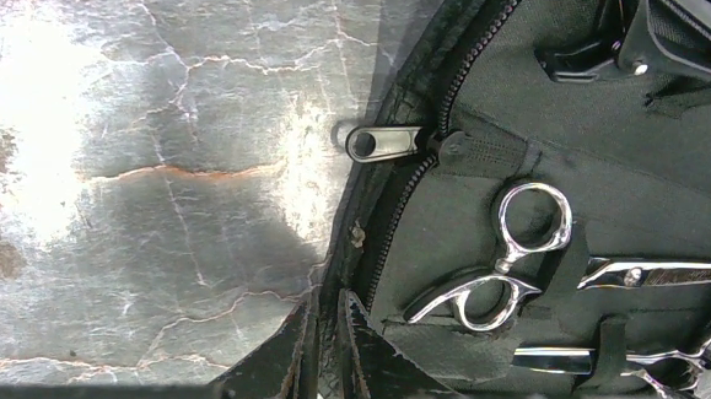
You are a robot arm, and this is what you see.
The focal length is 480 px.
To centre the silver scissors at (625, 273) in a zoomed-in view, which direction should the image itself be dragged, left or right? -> left
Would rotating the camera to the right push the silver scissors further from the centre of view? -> no
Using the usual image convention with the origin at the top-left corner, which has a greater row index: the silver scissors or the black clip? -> the silver scissors
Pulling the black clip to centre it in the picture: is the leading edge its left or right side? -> left
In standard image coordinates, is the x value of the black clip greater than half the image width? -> yes
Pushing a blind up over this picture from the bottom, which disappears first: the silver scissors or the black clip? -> the silver scissors
